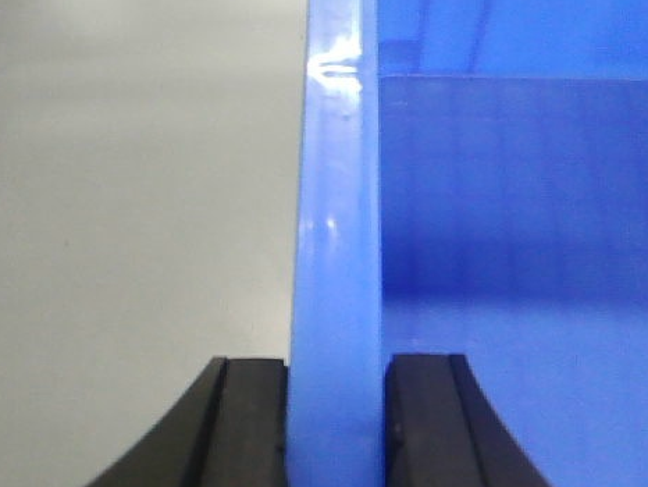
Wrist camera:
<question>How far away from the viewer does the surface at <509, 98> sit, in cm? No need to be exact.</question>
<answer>~32 cm.</answer>
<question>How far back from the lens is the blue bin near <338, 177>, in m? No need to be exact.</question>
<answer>~0.10 m.</answer>
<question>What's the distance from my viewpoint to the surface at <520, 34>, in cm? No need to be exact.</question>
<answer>~30 cm.</answer>
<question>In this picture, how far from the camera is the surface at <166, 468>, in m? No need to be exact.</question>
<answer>~0.08 m.</answer>
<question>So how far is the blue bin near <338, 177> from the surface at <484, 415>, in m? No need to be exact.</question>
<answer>~0.04 m.</answer>
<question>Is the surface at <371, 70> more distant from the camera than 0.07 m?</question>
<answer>Yes.</answer>
